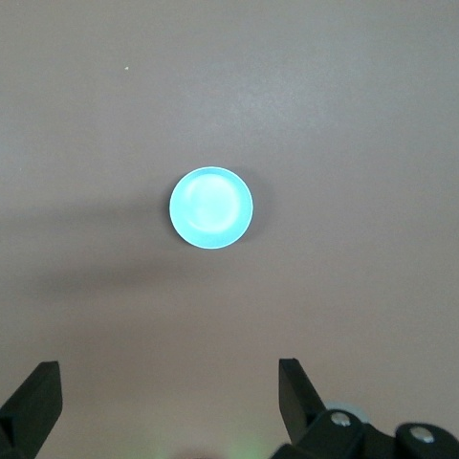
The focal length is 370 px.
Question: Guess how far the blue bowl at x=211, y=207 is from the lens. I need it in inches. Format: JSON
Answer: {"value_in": 22.7}

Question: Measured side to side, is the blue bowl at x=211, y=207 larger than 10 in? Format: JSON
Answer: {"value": false}

